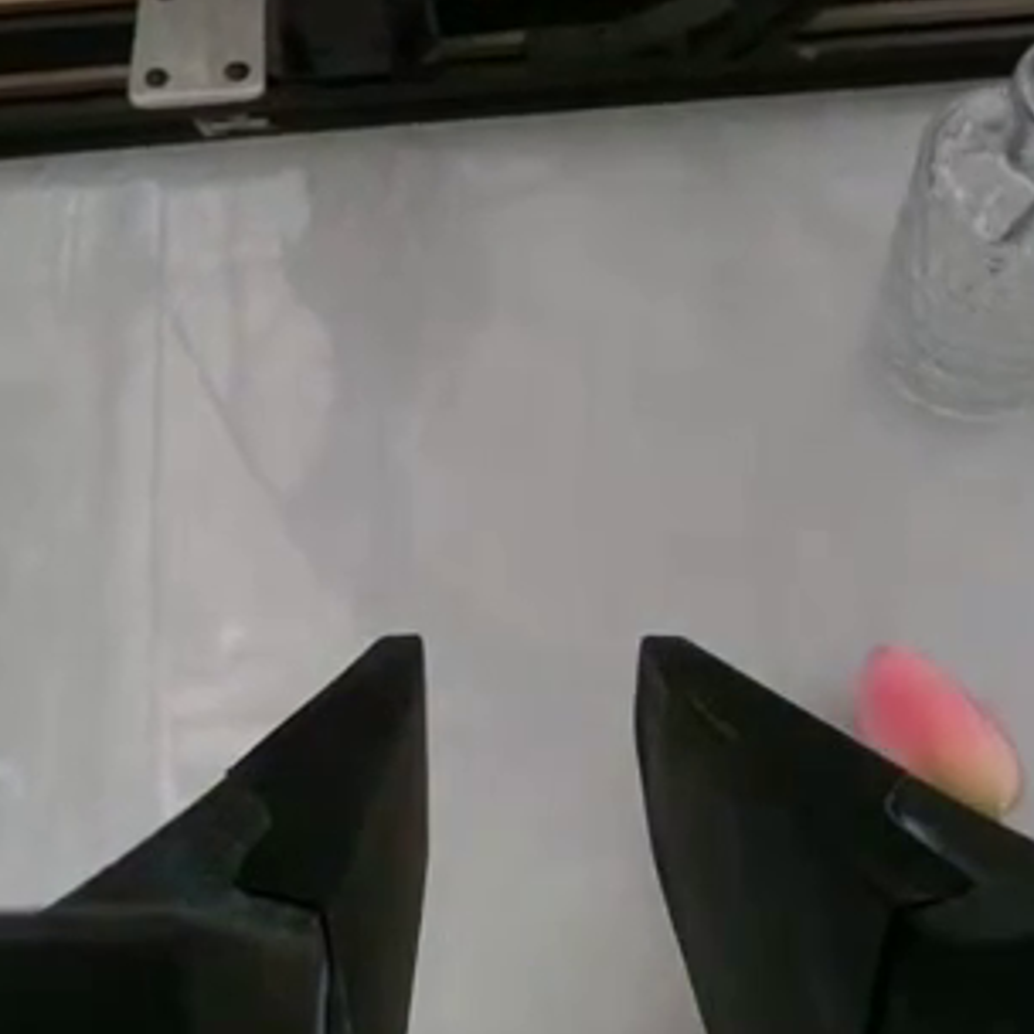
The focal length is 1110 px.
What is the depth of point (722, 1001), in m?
0.08
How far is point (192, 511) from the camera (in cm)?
33.4
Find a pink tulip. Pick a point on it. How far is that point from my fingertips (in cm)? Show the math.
Where the fingertips would meet: at (531, 692), depth ≈ 11.0 cm
Pink tulip: at (930, 726), depth ≈ 25.6 cm
Forward = object depth − fingertip depth = 25.6 − 11.0 = 14.6 cm
Right of the fingertips ≈ 10.7 cm
Down from the fingertips ≈ 3.4 cm
Total distance = √(forward² + right² + down²) = √(14.6² + 10.7² + 3.4²) = 18.4 cm
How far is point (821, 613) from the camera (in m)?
0.31
